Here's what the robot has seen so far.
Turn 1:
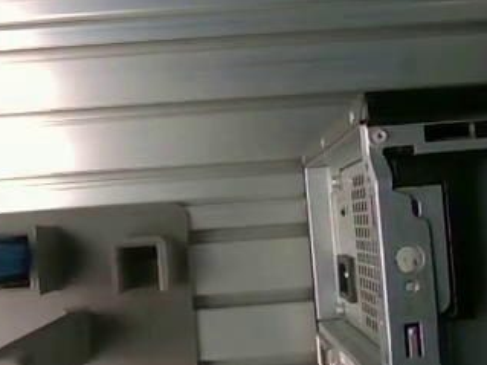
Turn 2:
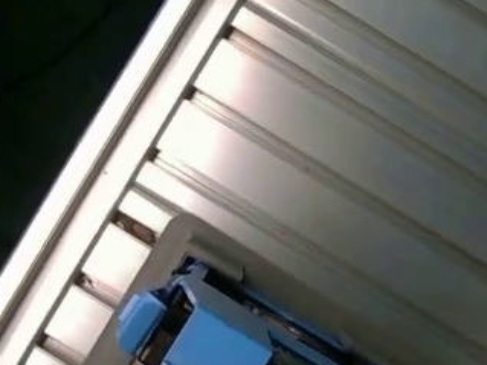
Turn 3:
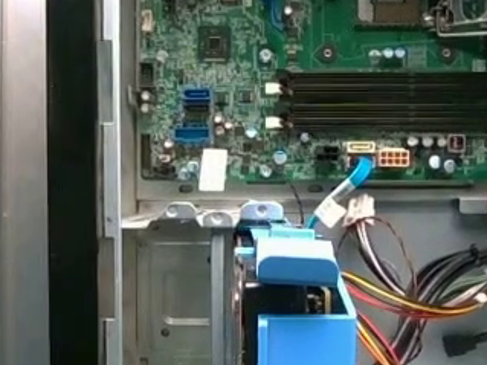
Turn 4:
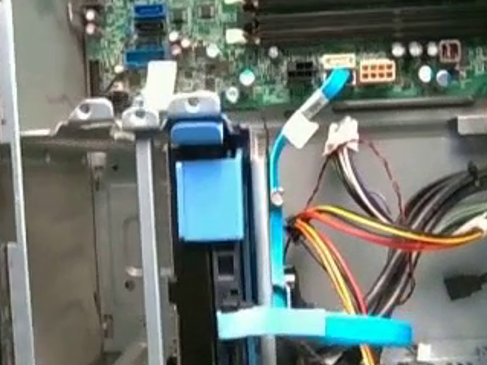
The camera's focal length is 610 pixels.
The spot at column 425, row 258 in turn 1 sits 199 millimeters from the camera.
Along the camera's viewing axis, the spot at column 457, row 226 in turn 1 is 205 millimeters out.
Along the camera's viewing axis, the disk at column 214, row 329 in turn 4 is 204 millimeters out.
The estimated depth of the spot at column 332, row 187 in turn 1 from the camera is 357 millimeters.
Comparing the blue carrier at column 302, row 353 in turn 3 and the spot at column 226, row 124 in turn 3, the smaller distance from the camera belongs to the blue carrier at column 302, row 353 in turn 3.
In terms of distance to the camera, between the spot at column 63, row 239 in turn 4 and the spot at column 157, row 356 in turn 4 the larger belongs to the spot at column 63, row 239 in turn 4.
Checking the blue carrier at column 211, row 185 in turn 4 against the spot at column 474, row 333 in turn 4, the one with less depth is the blue carrier at column 211, row 185 in turn 4.
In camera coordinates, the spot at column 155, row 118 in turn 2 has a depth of 336 millimeters.
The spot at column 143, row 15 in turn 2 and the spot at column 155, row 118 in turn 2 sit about 877 millimeters from each other.
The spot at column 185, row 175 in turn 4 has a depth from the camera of 199 millimeters.
